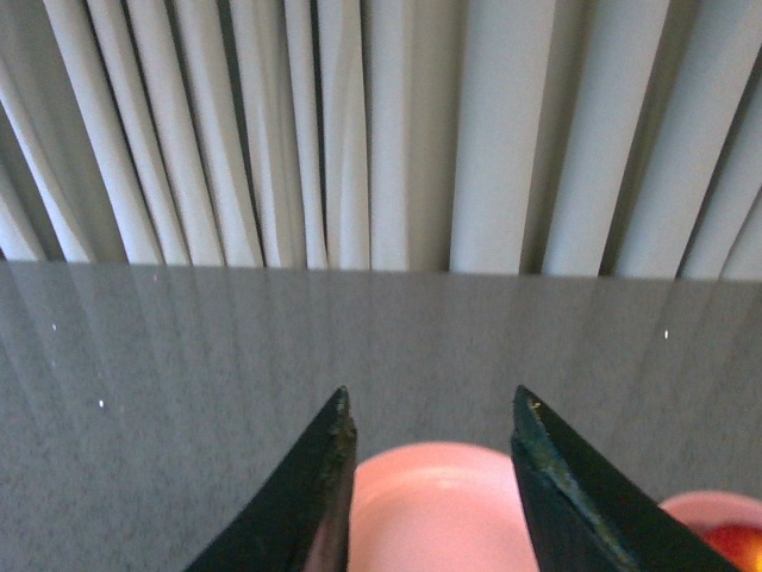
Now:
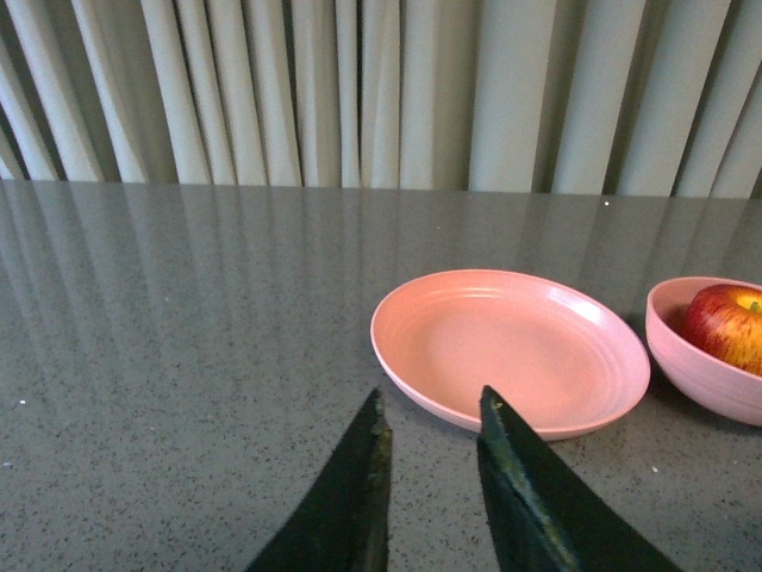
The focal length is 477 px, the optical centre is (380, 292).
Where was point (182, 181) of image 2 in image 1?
[132, 261]
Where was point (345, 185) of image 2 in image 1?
[311, 265]
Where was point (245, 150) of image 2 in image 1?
[197, 227]
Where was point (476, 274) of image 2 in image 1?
[438, 445]
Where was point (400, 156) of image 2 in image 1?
[371, 232]
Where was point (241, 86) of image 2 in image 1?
[186, 161]
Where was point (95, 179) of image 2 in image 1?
[35, 258]
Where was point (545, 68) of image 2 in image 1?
[535, 140]
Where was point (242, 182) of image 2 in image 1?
[196, 262]
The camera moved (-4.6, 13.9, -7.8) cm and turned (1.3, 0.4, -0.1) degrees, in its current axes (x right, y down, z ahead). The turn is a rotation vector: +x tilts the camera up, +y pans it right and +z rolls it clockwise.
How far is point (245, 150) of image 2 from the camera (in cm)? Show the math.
In image 1: (197, 227)
Lens distortion: small
Corrected for the turn = (197, 227) rotated by (-1.3, -0.4, 0.1) degrees = (194, 238)
Disparity in y = 238 - 150 = 88 px
Pixels from centre = 238 - 292 = -54 px
Depth = (focal length * move down - pixels from centre * move ahead) / disparity = (477 * 13.9 - (-54) * (-7.8)) / 88 = (6630.3 - 421.2) / 88 = 6209.1 / 88 = 70.6 cm
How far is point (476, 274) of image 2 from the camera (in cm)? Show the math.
In image 1: (438, 445)
Lens distortion: small
Corrected for the turn = (438, 445) rotated by (-1.3, -0.4, 0.1) degrees = (435, 457)
Disparity in y = 457 - 274 = 183 px
Pixels from centre = 457 - 292 = 165 px
Depth = (focal length * move down - pixels from centre * move ahead) / disparity = (477 * 13.9 - 165 * (-7.8)) / 183 = (6630.3 - (-1287)) / 183 = 7917.3 / 183 = 43.3 cm
